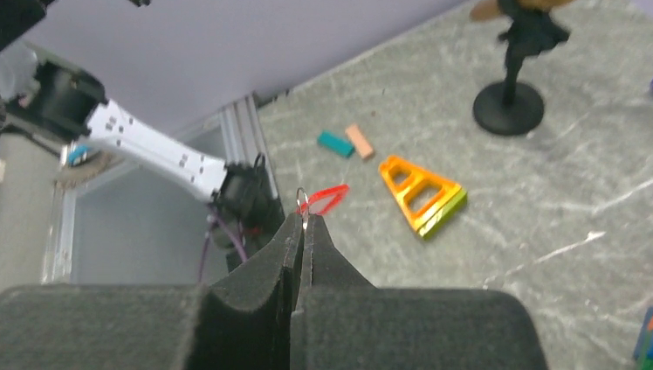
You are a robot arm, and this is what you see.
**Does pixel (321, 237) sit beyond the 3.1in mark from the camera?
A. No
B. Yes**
B.

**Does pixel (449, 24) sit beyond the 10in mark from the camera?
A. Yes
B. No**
A.

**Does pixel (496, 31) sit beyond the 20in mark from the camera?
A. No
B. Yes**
B.

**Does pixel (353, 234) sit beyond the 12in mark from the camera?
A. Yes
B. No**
A.

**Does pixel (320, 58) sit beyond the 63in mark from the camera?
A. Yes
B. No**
B.

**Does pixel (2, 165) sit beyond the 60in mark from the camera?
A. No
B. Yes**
B.

